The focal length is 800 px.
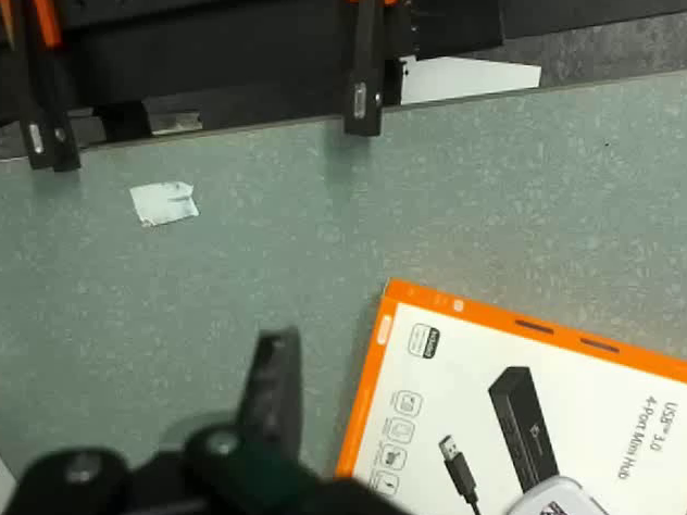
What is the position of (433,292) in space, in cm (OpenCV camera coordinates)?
(5.3, 2.1, 46.7)

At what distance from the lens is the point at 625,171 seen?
0.448 m

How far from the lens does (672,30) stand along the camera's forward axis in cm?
118.6

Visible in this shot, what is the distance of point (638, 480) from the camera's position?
0.444m

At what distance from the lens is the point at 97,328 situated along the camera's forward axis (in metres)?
0.536

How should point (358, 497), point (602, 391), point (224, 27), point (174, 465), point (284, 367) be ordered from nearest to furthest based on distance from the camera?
point (358, 497) < point (174, 465) < point (284, 367) < point (602, 391) < point (224, 27)

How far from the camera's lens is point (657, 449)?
44.0 centimetres

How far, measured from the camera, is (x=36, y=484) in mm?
106

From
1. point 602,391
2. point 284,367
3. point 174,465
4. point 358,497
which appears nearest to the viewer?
point 358,497

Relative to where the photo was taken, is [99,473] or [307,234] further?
[307,234]

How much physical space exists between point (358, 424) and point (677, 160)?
23.5 cm

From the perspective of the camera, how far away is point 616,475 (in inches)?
17.56

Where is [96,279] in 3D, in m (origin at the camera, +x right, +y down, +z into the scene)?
(-0.163, 0.015, 0.528)

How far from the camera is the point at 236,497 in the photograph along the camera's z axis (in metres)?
0.103

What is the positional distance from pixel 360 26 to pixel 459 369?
19.7 centimetres

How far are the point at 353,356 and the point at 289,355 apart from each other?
36.1 centimetres

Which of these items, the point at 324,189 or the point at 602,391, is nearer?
the point at 602,391

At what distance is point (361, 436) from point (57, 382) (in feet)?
0.734

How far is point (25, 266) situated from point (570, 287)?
0.353 meters

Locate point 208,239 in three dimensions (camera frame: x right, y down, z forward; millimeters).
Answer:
(-86, -11, 506)

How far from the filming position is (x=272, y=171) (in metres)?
0.489

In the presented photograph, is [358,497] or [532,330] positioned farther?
[532,330]

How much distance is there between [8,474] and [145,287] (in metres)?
0.181
